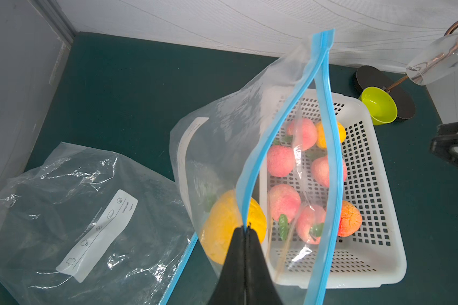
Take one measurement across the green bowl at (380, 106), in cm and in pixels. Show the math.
Physical size ~ 11.3 cm
Edges: (369, 87), (389, 122)
Apparent size = sqrt((389 - 369)**2 + (122 - 87)**2) = 40 px
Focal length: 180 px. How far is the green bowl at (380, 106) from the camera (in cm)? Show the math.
Depth = focal length * physical size / apparent size = 180 * 11.3 / 40 = 50.9 cm
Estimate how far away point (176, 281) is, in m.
0.332
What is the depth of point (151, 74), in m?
0.481
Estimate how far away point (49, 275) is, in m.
0.298
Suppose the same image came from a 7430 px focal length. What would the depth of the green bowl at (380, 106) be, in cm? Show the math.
Depth = focal length * physical size / apparent size = 7430 * 11.3 / 40 = 2099.0 cm
